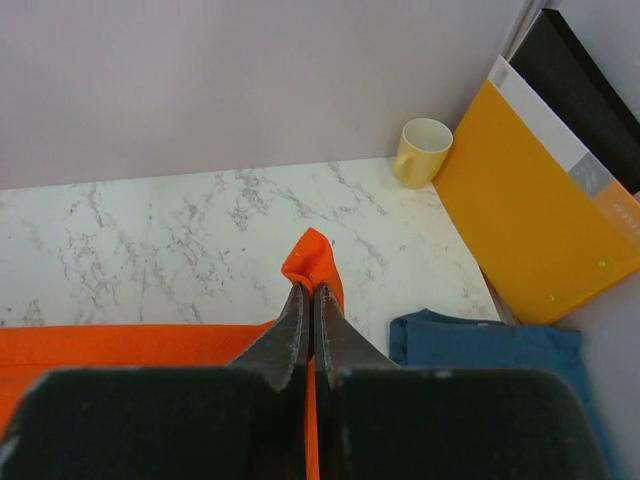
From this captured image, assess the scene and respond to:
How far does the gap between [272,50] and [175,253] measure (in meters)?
0.33

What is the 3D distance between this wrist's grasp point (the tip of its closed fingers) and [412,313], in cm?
43.9

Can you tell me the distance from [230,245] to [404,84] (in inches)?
14.54

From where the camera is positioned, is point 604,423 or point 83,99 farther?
point 83,99

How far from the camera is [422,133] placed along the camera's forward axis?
64.8cm

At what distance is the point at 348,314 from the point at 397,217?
196 millimetres

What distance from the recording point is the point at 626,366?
0.45m

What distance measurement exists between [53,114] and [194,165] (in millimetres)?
212

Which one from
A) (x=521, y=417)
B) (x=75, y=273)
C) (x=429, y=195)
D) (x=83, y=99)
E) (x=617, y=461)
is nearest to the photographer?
(x=521, y=417)

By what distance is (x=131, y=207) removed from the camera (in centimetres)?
65.1

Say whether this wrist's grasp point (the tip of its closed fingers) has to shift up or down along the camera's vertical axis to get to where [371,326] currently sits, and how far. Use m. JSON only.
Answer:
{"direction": "down", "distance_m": 0.100}

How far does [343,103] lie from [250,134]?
15.9 centimetres

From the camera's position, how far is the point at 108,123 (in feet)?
1.91

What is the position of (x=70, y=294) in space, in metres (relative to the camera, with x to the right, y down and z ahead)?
(-0.360, 0.078, 0.563)

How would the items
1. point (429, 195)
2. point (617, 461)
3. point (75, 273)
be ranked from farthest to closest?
point (429, 195), point (75, 273), point (617, 461)

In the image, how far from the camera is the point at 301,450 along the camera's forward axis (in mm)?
63

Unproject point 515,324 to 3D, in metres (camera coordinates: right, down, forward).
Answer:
(0.293, 0.124, 0.577)

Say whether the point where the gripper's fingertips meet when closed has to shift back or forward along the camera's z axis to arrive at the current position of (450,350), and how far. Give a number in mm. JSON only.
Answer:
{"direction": "forward", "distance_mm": 357}

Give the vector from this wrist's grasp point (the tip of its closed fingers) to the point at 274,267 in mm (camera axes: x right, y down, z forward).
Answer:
(-65, 20, 450)

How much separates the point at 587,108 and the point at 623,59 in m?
0.06

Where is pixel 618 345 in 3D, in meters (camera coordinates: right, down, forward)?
(0.356, 0.124, 0.459)

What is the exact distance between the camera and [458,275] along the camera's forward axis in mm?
603

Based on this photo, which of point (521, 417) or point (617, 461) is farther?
point (617, 461)

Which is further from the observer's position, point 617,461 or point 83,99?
point 83,99

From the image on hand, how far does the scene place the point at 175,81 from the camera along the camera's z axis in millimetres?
542

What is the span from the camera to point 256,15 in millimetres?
483

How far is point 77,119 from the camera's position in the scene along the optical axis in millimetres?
570
